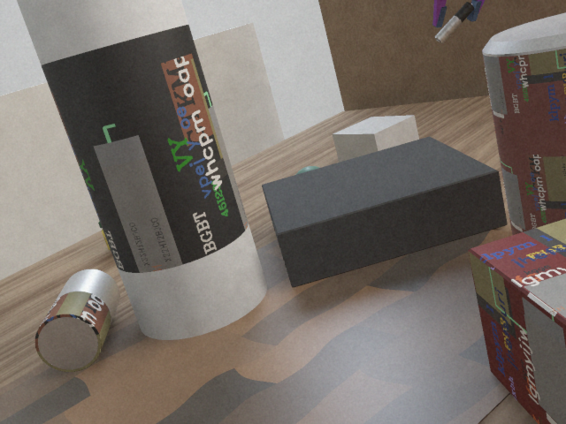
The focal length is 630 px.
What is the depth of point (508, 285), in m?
0.194
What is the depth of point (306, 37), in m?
3.292
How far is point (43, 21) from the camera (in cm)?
28.5
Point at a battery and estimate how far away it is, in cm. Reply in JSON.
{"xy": [78, 321], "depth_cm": 31.8}
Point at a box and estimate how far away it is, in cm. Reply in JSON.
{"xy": [381, 208], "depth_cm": 34.4}
